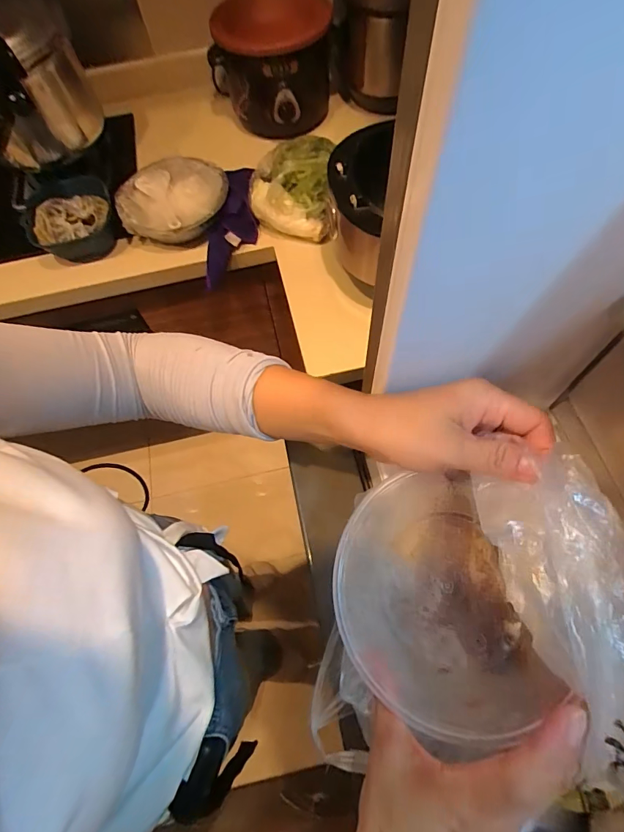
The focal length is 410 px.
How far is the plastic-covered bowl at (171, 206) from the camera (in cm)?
80.4
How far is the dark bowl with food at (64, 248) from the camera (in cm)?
78.2
